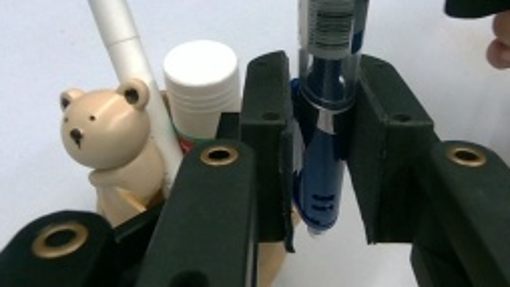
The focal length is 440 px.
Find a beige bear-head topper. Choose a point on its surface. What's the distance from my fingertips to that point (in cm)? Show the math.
Where the fingertips would meet: at (323, 118), depth ≈ 11.2 cm
Beige bear-head topper: at (109, 143), depth ≈ 13.0 cm
Ahead = object depth − fingertip depth = 13.0 − 11.2 = 1.8 cm
Right of the fingertips ≈ -6.2 cm
Down from the fingertips ≈ 0.8 cm
Total distance = √(ahead² + right² + down²) = √(1.8² + (-6.2)² + 0.8²) = 6.5 cm
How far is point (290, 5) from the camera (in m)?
0.40
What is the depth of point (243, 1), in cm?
39.3
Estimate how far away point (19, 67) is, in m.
0.29
